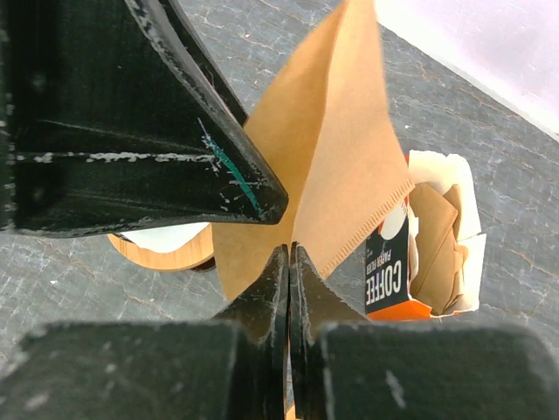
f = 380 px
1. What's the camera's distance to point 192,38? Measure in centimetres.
12.4 cm
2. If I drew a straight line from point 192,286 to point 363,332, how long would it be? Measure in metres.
0.396 m
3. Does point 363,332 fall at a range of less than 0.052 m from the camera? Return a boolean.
True
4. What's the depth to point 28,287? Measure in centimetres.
40.3 cm
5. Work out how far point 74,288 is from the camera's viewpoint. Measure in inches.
15.9 in
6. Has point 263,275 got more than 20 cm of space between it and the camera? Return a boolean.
False
